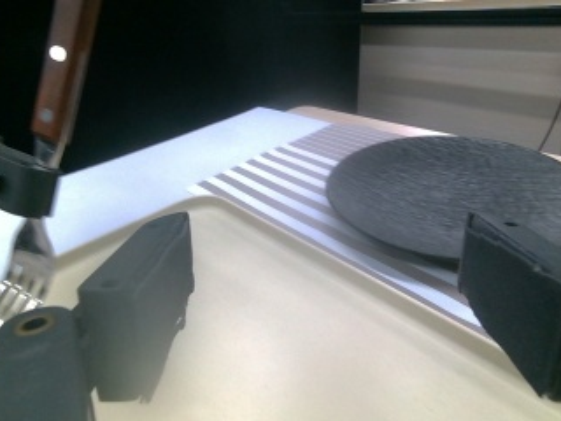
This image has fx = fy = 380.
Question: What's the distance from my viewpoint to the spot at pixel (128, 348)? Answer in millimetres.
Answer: 67

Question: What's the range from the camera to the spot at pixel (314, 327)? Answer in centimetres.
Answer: 22.7

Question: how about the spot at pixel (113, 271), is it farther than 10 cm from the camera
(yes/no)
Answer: No

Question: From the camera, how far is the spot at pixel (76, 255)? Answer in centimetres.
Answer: 31.2

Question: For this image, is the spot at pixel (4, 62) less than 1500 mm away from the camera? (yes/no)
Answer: Yes

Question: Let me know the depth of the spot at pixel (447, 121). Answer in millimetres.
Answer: 1469

